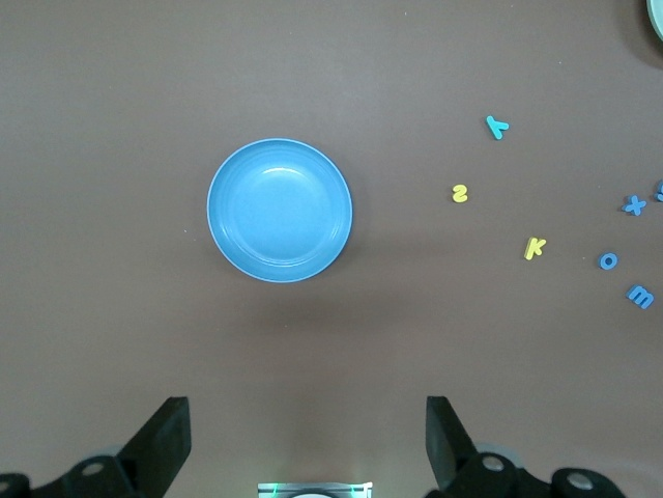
point (260, 160) / point (316, 382) distance (cm):
34.9
point (347, 358) / point (471, 16) distance (cm):
50.8
measured depth of point (646, 471) (cm):
67.9
point (625, 186) to point (646, 471) straight line (cm):
49.3
point (625, 186) z-depth (cm):
56.9
farther one between point (471, 16) and point (316, 382):
point (316, 382)
point (59, 328) distance from lens (cm):
60.8
point (260, 160) depth estimate (cm):
54.5
